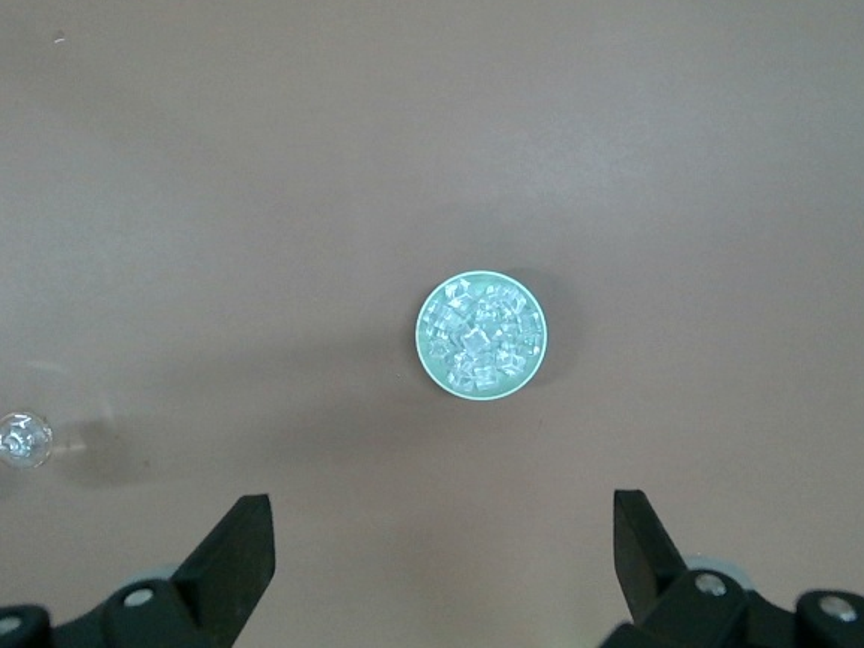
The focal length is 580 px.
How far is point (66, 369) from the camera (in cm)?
66.3
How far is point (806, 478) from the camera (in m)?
0.65
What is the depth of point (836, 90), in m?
0.61
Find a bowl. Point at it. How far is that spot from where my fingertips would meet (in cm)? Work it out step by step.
Where the fingertips would meet: at (443, 502), depth ≈ 16.4 cm
Bowl: at (426, 357), depth ≈ 60.2 cm
Ahead = object depth − fingertip depth = 60.2 − 16.4 = 43.8 cm
Right of the fingertips ≈ -4.6 cm
Down from the fingertips ≈ 0.8 cm
Straight-line distance = √(ahead² + right² + down²) = √(43.8² + (-4.6)² + 0.8²) = 44.0 cm
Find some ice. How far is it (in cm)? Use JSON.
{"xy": [479, 335], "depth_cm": 60.9}
